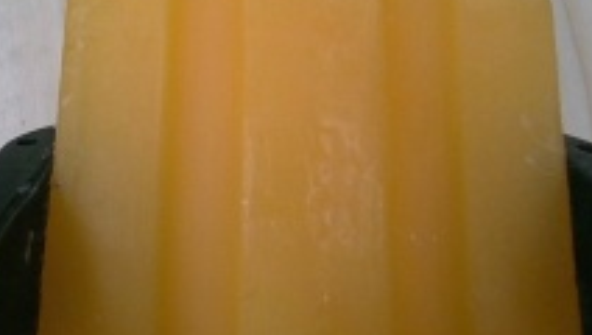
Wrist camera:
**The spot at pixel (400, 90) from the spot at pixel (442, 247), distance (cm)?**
Approx. 2.0 cm

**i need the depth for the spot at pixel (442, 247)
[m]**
Approx. 0.078 m

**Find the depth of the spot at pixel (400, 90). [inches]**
Approx. 3.1 in

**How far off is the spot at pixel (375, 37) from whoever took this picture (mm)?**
Approx. 80 mm

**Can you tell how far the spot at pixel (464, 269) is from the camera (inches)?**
Approx. 3.1 in

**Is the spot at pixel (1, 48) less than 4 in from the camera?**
Nope

